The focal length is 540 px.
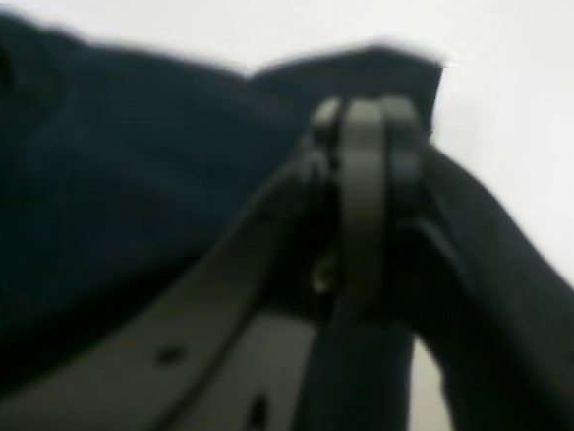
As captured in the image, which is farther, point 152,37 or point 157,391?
point 152,37

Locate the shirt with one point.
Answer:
[69,180]

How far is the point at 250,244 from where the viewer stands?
0.270 ft

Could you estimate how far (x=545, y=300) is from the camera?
0.210 ft

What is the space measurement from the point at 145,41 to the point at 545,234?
0.204 m

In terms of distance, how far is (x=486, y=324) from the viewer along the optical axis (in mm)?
66

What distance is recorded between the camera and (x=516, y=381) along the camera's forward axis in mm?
59

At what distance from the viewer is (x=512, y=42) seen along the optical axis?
0.230 meters

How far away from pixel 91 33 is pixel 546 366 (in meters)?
0.271

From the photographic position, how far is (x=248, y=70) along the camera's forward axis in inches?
9.86

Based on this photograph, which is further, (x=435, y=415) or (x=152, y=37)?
(x=152, y=37)

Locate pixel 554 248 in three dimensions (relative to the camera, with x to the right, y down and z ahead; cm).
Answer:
(10.9, 1.4, 20.7)

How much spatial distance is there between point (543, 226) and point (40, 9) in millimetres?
262

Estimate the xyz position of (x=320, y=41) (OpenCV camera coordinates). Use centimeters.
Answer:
(1.6, -8.2, 24.9)

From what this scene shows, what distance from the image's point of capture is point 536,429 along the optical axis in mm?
56

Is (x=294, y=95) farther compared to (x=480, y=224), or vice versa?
(x=294, y=95)

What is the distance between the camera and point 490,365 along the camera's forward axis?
6.6 cm
